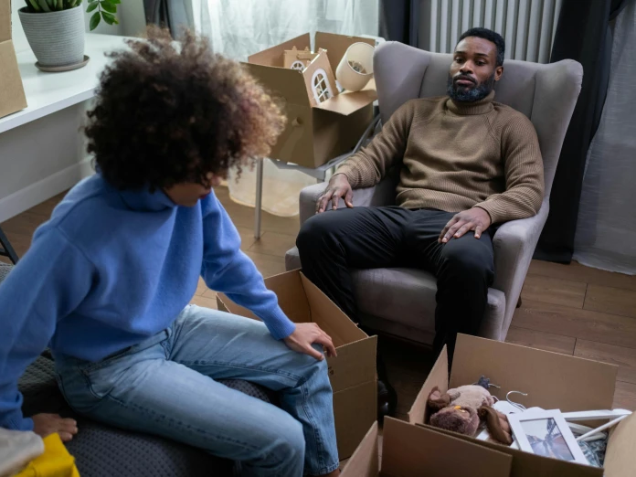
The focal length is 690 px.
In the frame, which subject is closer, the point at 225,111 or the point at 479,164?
the point at 225,111

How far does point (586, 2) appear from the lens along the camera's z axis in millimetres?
2271

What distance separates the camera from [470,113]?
2.17 meters

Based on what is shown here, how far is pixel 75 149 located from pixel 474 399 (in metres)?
2.40

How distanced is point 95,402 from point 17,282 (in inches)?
12.1

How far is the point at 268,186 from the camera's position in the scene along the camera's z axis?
10.2 feet

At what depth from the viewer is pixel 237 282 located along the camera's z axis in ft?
4.71

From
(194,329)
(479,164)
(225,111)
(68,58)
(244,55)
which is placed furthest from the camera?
(244,55)

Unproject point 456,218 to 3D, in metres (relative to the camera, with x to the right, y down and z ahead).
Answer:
(0.39, -0.06, 1.94)

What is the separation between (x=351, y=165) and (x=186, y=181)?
1.12 metres

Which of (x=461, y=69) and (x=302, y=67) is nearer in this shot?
(x=461, y=69)

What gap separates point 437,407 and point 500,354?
0.73 feet

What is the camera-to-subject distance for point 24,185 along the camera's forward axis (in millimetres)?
3059

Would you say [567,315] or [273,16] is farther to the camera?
[273,16]

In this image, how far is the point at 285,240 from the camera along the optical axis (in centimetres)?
280

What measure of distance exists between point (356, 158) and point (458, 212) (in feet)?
1.24

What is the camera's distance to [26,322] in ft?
3.46

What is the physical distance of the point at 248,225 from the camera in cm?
294

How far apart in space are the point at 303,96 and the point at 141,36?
1.07 m

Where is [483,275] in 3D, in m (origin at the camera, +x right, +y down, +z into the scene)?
(0.43, 0.10, 1.76)

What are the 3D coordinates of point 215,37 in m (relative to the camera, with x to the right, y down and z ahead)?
(-0.47, -0.93, 3.17)

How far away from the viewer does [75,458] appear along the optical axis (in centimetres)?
119

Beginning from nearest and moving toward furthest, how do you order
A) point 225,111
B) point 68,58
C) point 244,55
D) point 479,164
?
1. point 225,111
2. point 479,164
3. point 68,58
4. point 244,55
